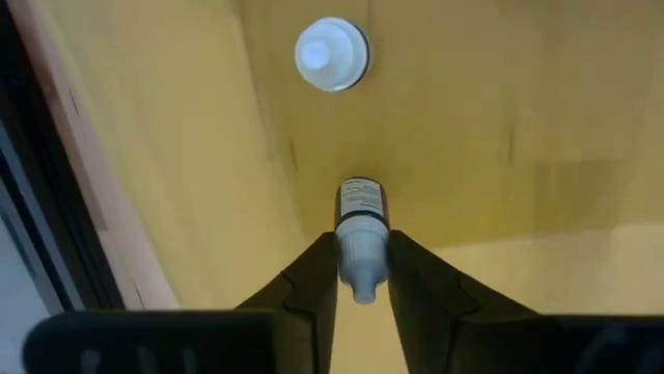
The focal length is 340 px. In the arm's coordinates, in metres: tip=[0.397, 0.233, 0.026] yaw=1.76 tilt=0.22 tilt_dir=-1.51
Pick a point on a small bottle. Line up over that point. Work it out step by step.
Small bottle: pixel (361, 238)
Going straight down, the gripper lands at: (365, 249)
Offset right in the picture ≈ 0.001 m
Offset up in the picture ≈ 0.008 m
Picture right, in the arm's axes = (cos(yaw), sin(yaw)) = (cos(1.76), sin(1.76)) = (-0.188, 0.982)
Picture up, in the arm's axes = (-sin(yaw), cos(yaw)) = (-0.982, -0.188)
Move = offset right · picture right + offset up · picture up = 0.001 · (-0.188, 0.982) + 0.008 · (-0.982, -0.188) = (-0.008, -0.001) m
Target = tip + move = (0.397, 0.233) + (-0.008, -0.001) = (0.389, 0.232) m
Length of the move = √((-0.008)² + (-0.001)²) = 0.008 m
Lined up before the move (within 0.02 m)? 0.008 < 0.02, so yes
